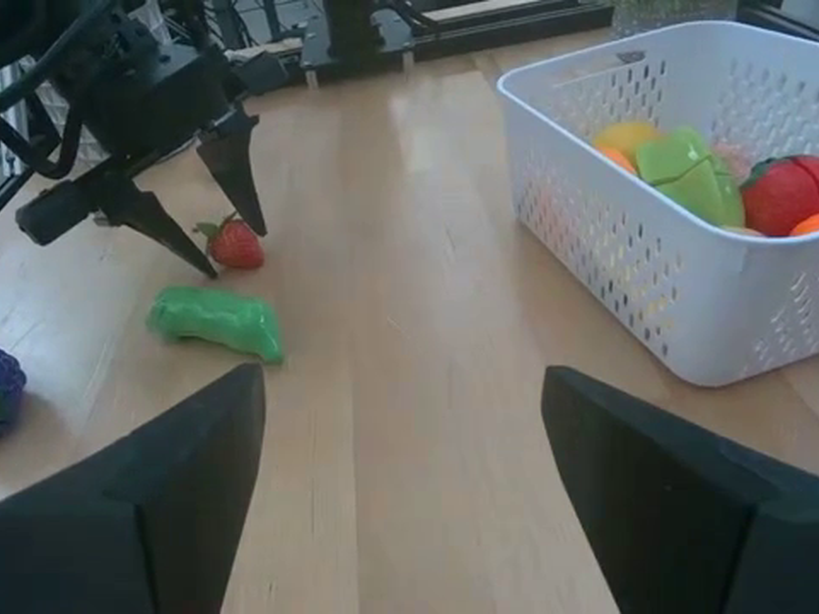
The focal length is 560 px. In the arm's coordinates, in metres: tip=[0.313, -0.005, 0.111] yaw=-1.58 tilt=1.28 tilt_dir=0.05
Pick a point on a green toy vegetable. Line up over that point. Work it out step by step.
Green toy vegetable: at (215, 321)
Going straight down, the gripper lands: below the image
Offset right in the image: about -0.106 m
Offset up in the image: about 0.155 m
Image right, in the arm's axes = (cos(yaw), sin(yaw)) = (cos(-1.58), sin(-1.58)) = (-0.009, -1.000)
Image up, in the arm's axes = (-sin(yaw), cos(yaw)) = (1.000, -0.009)
Move = offset right * image right + offset up * image up = -0.106 * (-0.009, -1.000) + 0.155 * (1.000, -0.009) = (0.156, 0.105) m
New position = tip + move = (0.313, -0.005) + (0.156, 0.105) = (0.469, 0.100) m
Length of the move = sqrt(0.156^2 + 0.105^2) = 0.188 m
Already lined up (within 0.02 m)? 0.188 >= 0.02, so no
